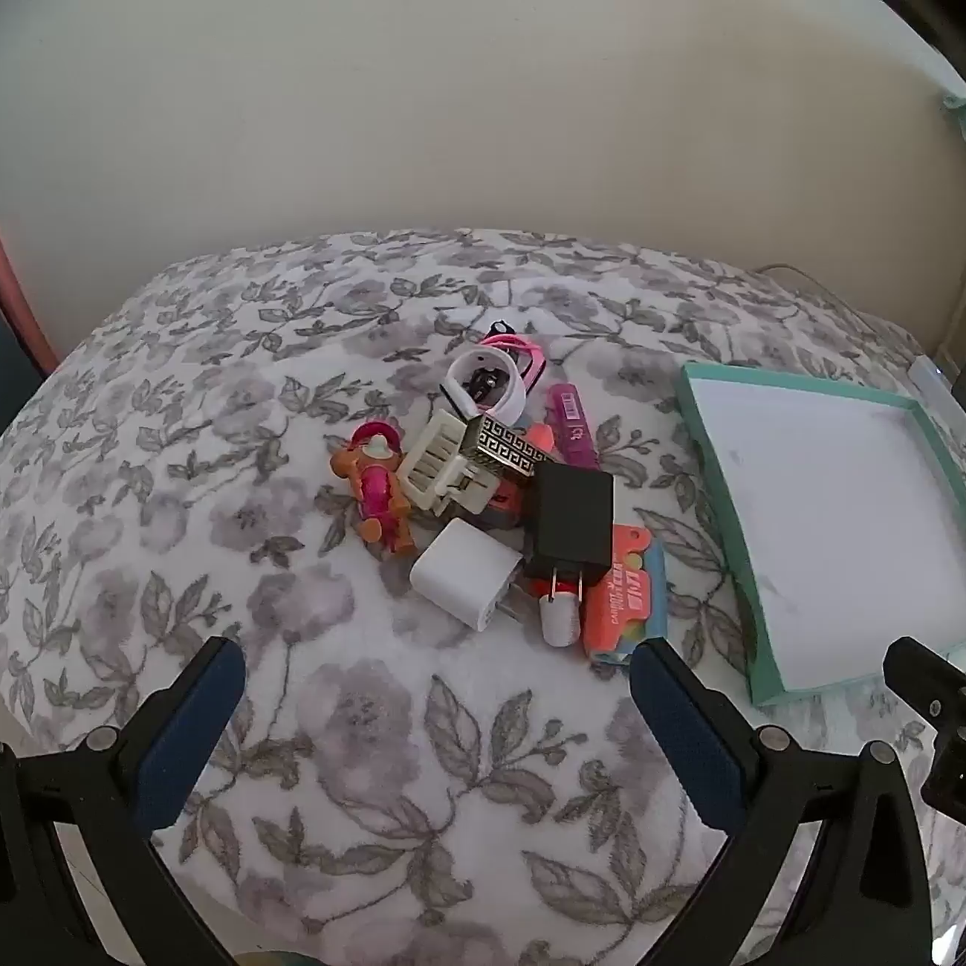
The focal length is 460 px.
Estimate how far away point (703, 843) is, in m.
0.141
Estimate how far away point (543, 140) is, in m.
0.415
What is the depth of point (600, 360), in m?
0.323
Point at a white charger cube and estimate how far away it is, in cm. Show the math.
Position in the image: (464, 574)
Opposite edges: (427, 549), (503, 595)
Apparent size = sqrt((503 - 427)**2 + (595 - 549)**2) = 89 px
True size ~ 4.4 cm
Distance = focal length * true size / apparent size = 460 * 4.4 / 89 = 22.7 cm
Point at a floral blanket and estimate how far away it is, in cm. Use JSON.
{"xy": [361, 743], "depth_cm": 19.6}
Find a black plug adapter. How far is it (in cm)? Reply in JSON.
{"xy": [568, 524], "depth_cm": 20.0}
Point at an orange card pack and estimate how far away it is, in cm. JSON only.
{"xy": [627, 594], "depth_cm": 20.2}
